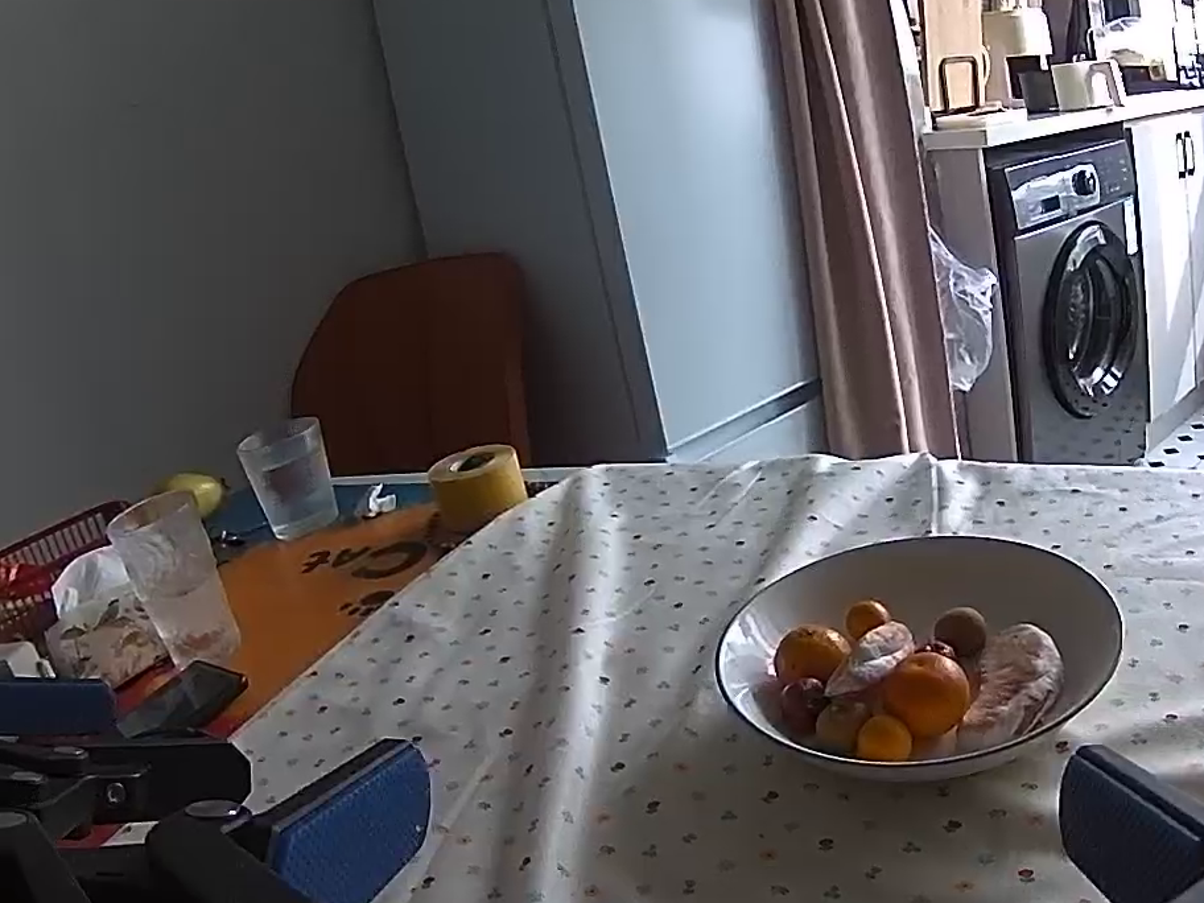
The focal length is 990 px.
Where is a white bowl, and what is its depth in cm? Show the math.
Pixel: (1103, 625)
Endpoints: (714, 667), (1123, 650)
Size in pixels = √((1123 - 714)² + (667 - 650)²) = 409 px
Actual size ≈ 20.7 cm
Depth = focal length · actual size / size in pixels = 990 · 20.7 / 409 = 50.1 cm
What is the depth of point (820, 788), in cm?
45.4
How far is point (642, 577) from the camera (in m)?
0.69
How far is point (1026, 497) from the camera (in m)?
0.70
